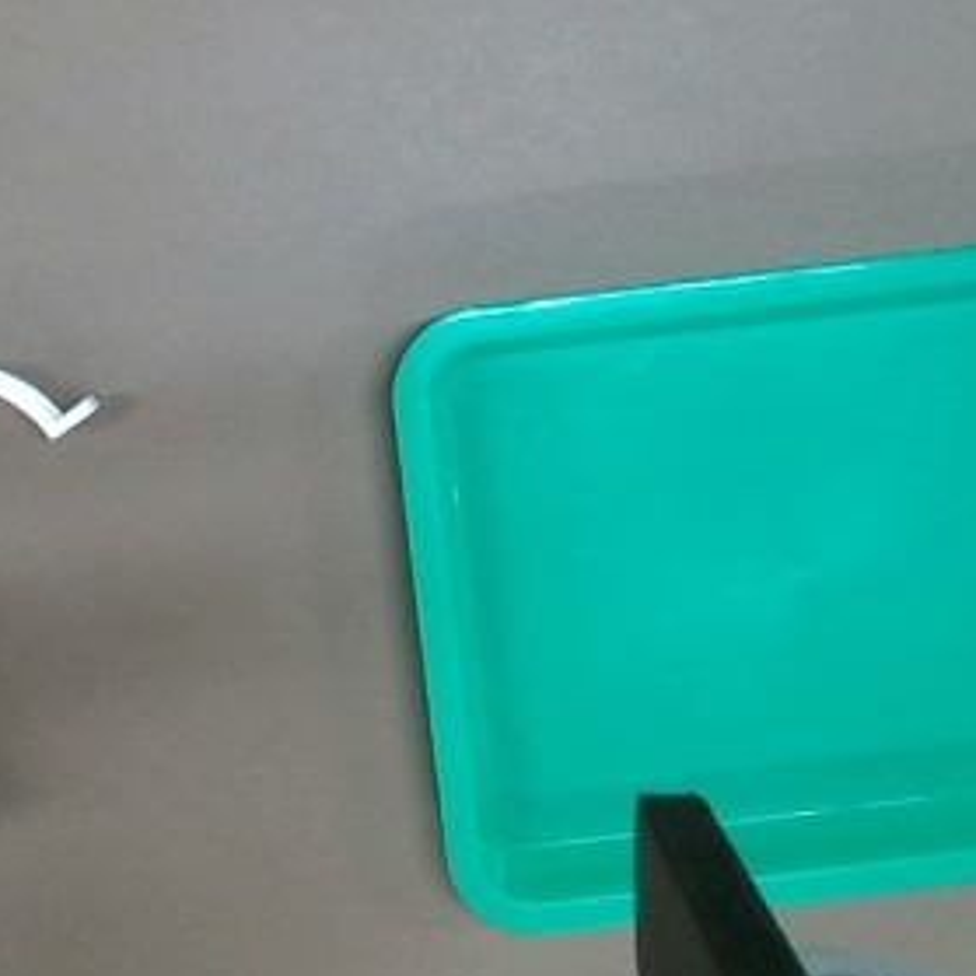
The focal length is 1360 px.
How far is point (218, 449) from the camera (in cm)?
56.9
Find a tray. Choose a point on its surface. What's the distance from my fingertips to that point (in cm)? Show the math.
Where the fingertips would meet: pixel (237, 823), depth ≈ 16.4 cm
Tray: pixel (844, 550), depth ≈ 57.3 cm
Ahead = object depth - fingertip depth = 57.3 - 16.4 = 40.9 cm
Right of the fingertips ≈ 23.1 cm
Down from the fingertips ≈ 3.4 cm
Straight-line distance = sqrt(ahead^2 + right^2 + down^2) = sqrt(40.9^2 + 23.1^2 + 3.4^2) = 47.1 cm
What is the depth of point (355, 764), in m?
0.58
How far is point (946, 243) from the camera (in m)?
0.56
